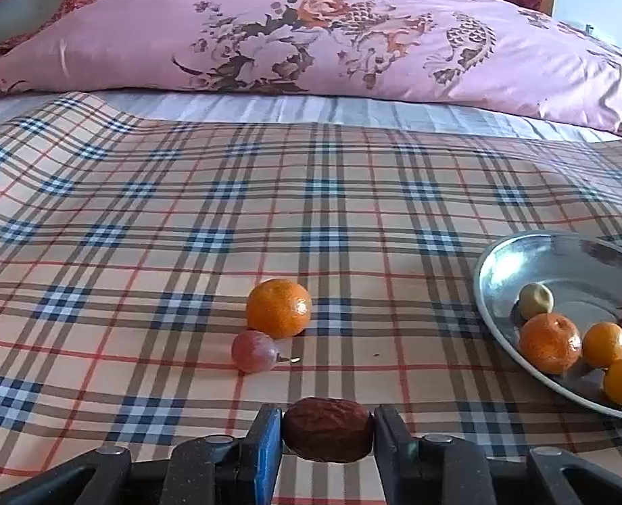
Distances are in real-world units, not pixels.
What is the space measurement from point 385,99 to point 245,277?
582mm

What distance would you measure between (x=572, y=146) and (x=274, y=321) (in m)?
0.597

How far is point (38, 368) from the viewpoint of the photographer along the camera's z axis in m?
0.295

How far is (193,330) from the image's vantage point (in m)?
0.336

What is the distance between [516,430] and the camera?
26.2 cm

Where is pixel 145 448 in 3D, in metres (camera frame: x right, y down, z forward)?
(-0.090, 0.103, 0.246)

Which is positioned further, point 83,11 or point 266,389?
point 83,11

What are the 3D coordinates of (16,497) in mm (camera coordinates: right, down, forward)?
(-51, 41, 68)

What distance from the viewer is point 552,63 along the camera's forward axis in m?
0.904

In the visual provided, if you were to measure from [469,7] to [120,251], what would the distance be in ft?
3.216

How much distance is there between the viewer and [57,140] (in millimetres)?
580

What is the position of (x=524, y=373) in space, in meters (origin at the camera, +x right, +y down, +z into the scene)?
(0.140, 0.078, 0.303)

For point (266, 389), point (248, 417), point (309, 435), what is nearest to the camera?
point (309, 435)

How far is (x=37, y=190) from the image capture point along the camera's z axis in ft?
1.635

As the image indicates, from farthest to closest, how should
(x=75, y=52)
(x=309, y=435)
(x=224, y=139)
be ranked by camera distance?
(x=75, y=52), (x=224, y=139), (x=309, y=435)

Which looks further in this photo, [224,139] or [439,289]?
[224,139]

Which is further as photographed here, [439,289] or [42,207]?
[42,207]

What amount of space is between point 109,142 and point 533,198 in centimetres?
53.6

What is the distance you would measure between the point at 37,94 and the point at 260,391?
0.854 metres

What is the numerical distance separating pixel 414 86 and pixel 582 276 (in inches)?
21.84

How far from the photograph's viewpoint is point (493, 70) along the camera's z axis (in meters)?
0.867

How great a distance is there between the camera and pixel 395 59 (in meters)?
0.838

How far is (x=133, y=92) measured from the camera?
85.3 centimetres
